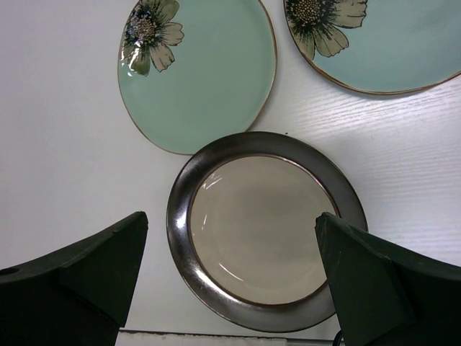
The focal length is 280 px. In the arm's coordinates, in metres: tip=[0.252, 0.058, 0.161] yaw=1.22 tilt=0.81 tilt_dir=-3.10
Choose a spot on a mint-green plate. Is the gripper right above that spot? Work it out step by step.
Mint-green plate: at (197, 59)
Spot straight below the gripper: (290, 178)
Error right in the picture ≈ -0.108 m
Error up in the picture ≈ 0.133 m
Picture right, in the arm's axes = (cos(yaw), sin(yaw)) = (cos(1.22), sin(1.22)) = (0.344, 0.939)
Picture up, in the arm's axes = (-sin(yaw), cos(yaw)) = (-0.939, 0.344)
Move = error right × picture right + error up × picture up = -0.108 × (0.344, 0.939) + 0.133 × (-0.939, 0.344) = (-0.162, -0.056) m
Target = tip + move = (0.252, 0.058) + (-0.162, -0.056) = (0.090, 0.002) m
Distance to move = √((-0.162)² + (-0.056)²) = 0.171 m
Lined up (within 0.02 m)? 0.171 ≥ 0.02, so no
